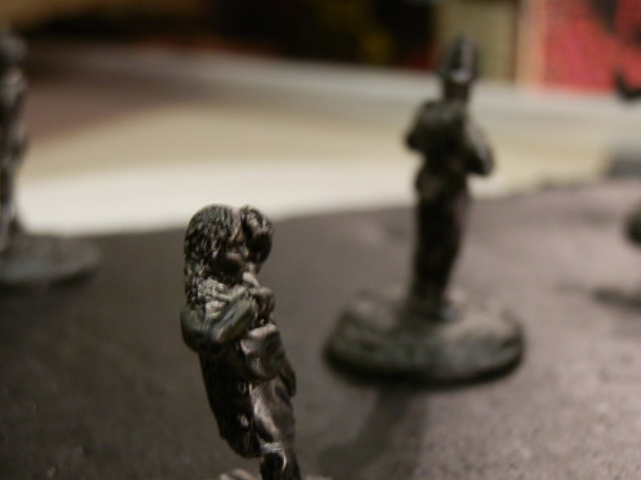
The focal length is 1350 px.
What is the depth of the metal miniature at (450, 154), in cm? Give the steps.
Opposite edges: (474, 43), (347, 367)
Real span ≈ 4.2 cm
Span in the image = √((474 - 347)² + (367 - 43)²) = 348 px
Distance from the camera = focal length · real span / span in the image = 1350 · 4.2 / 348 = 16.3 cm
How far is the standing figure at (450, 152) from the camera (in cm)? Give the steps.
Opposite edges: (473, 43), (347, 367)
Real span ≈ 4.2 cm
Span in the image = √((473 - 347)² + (367 - 43)²) = 348 px
Distance from the camera = focal length · real span / span in the image = 1350 · 4.2 / 348 = 16.3 cm
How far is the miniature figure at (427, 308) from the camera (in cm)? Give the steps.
Opposite edges: (473, 42), (346, 368)
Real span ≈ 4.3 cm
Span in the image = √((473 - 346)² + (368 - 42)²) = 350 px
Distance from the camera = focal length · real span / span in the image = 1350 · 4.3 / 350 = 16.6 cm
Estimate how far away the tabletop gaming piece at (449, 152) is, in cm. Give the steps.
Opposite edges: (476, 45), (350, 369)
Real span ≈ 4.2 cm
Span in the image = √((476 - 350)² + (369 - 45)²) = 348 px
Distance from the camera = focal length · real span / span in the image = 1350 · 4.2 / 348 = 16.3 cm
